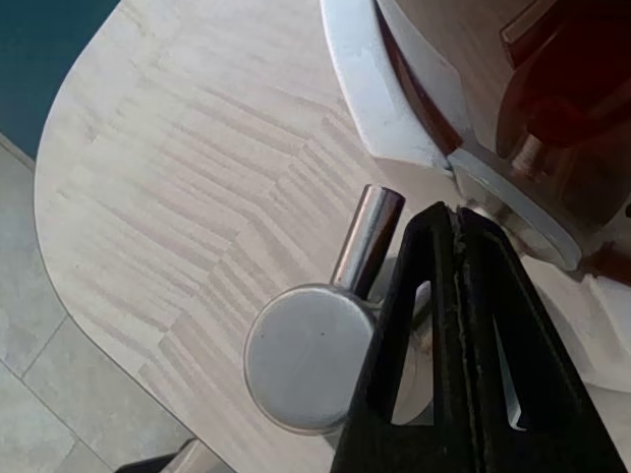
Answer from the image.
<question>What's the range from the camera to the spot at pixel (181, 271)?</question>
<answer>0.424 m</answer>
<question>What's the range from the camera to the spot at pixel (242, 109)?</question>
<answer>0.436 m</answer>
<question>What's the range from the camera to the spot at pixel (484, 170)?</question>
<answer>0.123 m</answer>
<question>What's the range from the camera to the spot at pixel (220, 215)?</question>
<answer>0.424 m</answer>
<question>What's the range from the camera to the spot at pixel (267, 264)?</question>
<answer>0.405 m</answer>
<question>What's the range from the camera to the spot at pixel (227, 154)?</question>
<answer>0.432 m</answer>
